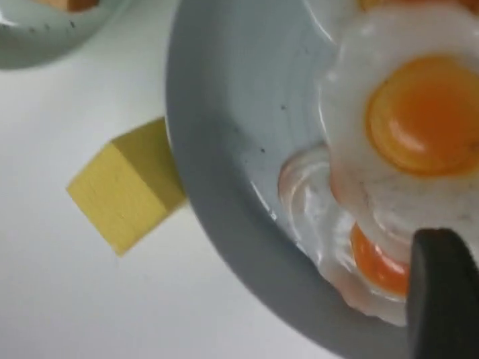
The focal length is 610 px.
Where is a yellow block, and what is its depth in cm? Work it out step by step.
Pixel: (124, 189)
Edge pixels: (89, 220), (171, 153)
Size in the image = sqrt((171 - 89)^2 + (220 - 153)^2) = 106 px
Real size: about 4.2 cm
Distance from the camera = focal length * real size / size in the image = 610 * 4.2 / 106 = 24.2 cm
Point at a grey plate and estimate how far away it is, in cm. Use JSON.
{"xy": [250, 55], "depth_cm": 22.6}
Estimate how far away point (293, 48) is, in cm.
21.9
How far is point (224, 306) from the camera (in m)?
0.270
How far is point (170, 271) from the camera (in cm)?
27.8
